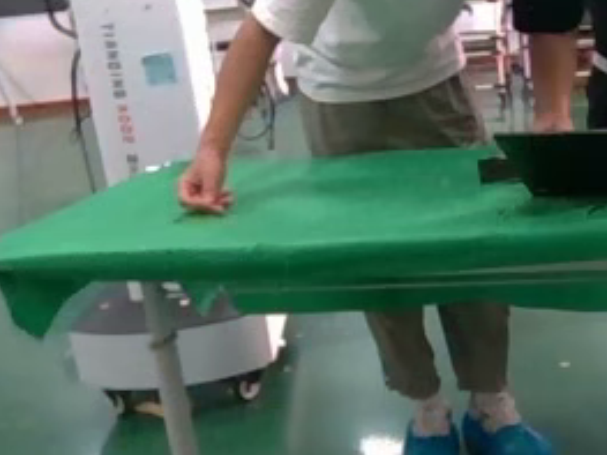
**Question:** What depth would a depth sensor at the camera report for the spot at pixel <303, 331>? Tell me briefly.
**Answer:** Somewhere near 292 centimeters.

**Question:** Is the camera closer to the spot at pixel <88, 262> than to the spot at pixel <578, 396>?
**Answer:** Yes

**Question:** Would you say the spot at pixel <328, 148> or the spot at pixel <61, 389> is farther from the camera? Answer in a sentence.
**Answer:** The spot at pixel <61, 389> is the farther one.

**Question:** How far do you reckon the spot at pixel <328, 148> is from the spot at pixel <303, 331>? Tell me briefly.
**Answer:** Looks like 112 centimeters.

